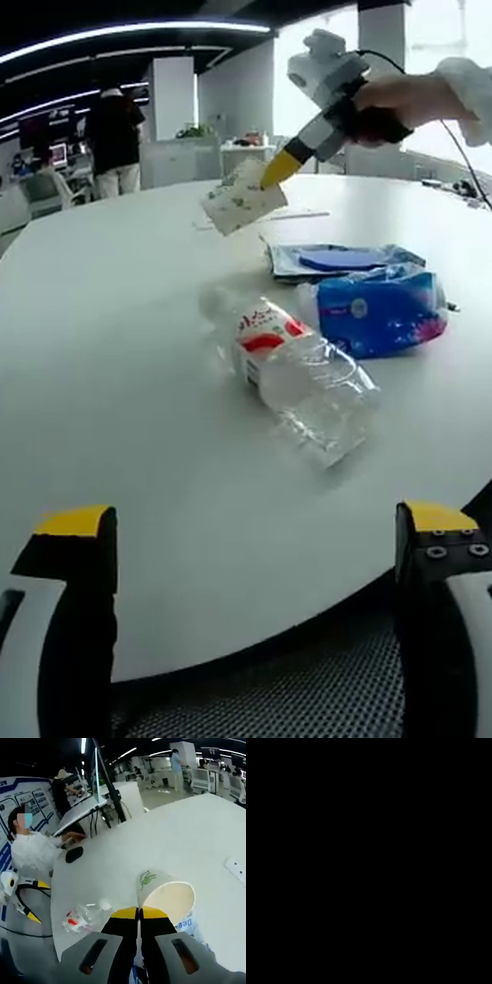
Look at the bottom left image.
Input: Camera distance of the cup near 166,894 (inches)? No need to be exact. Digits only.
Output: 5
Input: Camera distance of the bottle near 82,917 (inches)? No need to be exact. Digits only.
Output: 8
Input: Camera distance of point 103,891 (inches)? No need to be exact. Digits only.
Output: 12
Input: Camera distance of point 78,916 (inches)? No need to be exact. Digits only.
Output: 8
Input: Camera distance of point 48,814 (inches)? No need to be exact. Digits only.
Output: 116
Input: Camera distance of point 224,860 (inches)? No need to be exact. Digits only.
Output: 8
